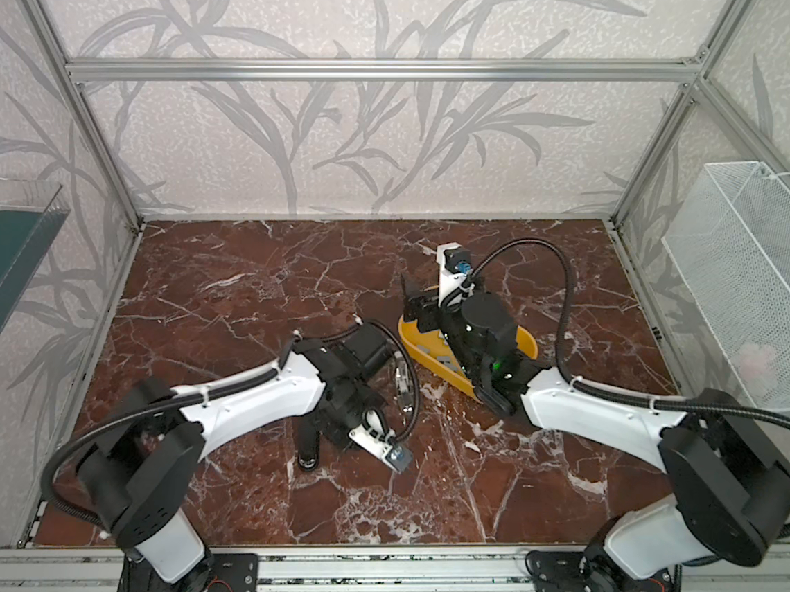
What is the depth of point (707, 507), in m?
0.450
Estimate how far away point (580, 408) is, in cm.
56.4
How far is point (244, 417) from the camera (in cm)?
52.6
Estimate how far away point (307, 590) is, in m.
0.752
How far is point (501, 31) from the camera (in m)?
0.932
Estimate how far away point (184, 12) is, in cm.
89.9
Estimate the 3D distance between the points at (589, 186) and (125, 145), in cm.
106.8
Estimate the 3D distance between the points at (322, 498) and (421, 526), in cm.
16.4
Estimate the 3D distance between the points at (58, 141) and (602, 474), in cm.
115.5
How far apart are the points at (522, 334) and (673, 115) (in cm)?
55.0
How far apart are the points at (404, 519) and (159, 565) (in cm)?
38.2
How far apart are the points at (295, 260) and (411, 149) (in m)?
0.361
